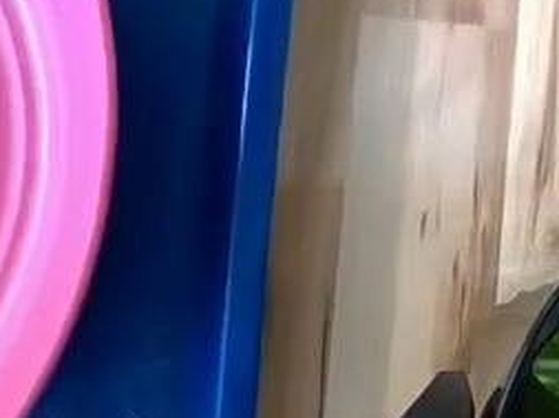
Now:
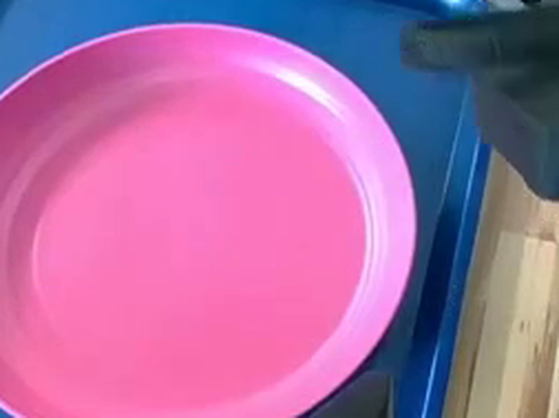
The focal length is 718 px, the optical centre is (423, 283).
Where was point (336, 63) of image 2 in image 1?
out of view
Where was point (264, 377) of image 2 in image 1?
out of view
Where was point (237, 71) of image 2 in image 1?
out of view
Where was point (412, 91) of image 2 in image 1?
out of view
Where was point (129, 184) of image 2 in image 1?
out of view
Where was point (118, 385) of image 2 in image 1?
out of view
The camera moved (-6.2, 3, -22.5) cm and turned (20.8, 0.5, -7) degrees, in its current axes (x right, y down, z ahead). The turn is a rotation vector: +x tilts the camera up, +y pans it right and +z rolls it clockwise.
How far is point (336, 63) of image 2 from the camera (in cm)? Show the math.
Match in image 1: out of view, so can't triangulate
Depth by eye ≈ 47.2 cm
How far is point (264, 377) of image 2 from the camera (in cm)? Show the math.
Match in image 1: out of view, so can't triangulate
Depth by eye ≈ 37.4 cm
